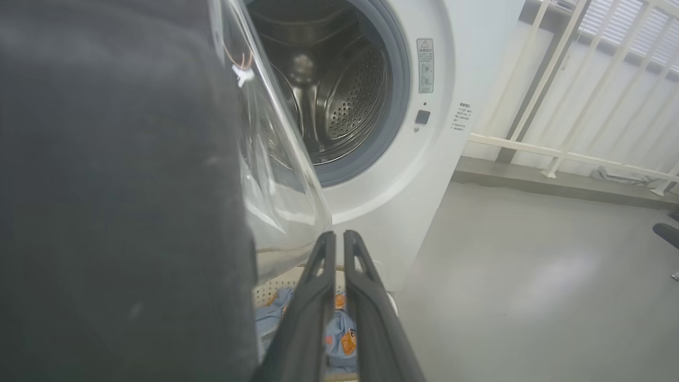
**Which is farther from the spot the photo was taken from, the spot at column 574, row 257 or the spot at column 600, row 354? Answer in a sentence.**
Of the two, the spot at column 574, row 257 and the spot at column 600, row 354, the farther is the spot at column 574, row 257.

**Has the spot at column 593, row 281 got more than 1.4 m of space between it and the camera? Answer yes or no.**
no

**Depth of the spot at column 649, row 256 from the viewer? (in meters) No need to be exact. Answer in a sentence.**
The depth of the spot at column 649, row 256 is 1.20 m.

**closer one? the spot at column 288, row 27 / the spot at column 603, row 86
Answer in a sentence.**
Of the spot at column 288, row 27 and the spot at column 603, row 86, the lower depth value goes to the spot at column 288, row 27.

**Please tell me the depth of the spot at column 598, row 9 as seen from the camera. (in meters) No need to be exact. Answer in a sentence.**
In this image, the depth of the spot at column 598, row 9 is roughly 1.27 m.

**Can you measure the spot at column 603, row 86 to the spot at column 600, row 354? (in meters) No need to be exact. Answer in a sentence.**
The actual distance between the spot at column 603, row 86 and the spot at column 600, row 354 is close to 1.42 m.

